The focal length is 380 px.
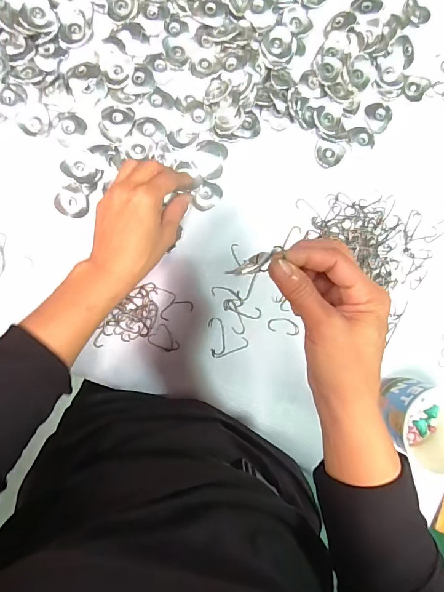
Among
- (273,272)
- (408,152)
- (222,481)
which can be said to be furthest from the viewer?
(408,152)

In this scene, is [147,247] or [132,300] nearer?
[147,247]

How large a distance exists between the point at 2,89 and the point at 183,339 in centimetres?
33.2

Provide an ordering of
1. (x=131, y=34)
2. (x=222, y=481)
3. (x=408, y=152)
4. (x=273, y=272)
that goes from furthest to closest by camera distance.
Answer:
1. (x=408, y=152)
2. (x=131, y=34)
3. (x=222, y=481)
4. (x=273, y=272)

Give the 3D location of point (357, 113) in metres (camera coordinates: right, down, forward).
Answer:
(0.163, -0.219, 0.460)

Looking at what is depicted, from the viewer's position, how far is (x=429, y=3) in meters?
0.472

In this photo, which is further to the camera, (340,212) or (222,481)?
(340,212)

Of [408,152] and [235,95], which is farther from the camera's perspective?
[408,152]

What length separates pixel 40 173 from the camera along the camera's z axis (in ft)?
1.360

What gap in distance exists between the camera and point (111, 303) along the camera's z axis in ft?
1.041

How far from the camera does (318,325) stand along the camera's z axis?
242 millimetres

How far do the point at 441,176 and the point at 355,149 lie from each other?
118 mm

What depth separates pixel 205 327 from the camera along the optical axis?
17.41 inches

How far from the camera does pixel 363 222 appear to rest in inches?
18.26

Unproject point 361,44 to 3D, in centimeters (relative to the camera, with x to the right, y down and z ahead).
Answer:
(16.3, -29.4, 44.8)

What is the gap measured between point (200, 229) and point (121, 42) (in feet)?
0.723

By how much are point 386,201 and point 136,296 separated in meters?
0.322

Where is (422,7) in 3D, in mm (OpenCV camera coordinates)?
(247, -354, 470)

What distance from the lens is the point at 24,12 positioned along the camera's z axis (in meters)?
0.396

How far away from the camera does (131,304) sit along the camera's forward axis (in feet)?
1.414

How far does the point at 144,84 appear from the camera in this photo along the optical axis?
0.427 m

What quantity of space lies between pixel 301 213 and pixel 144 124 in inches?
8.11

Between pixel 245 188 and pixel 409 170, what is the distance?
209 mm
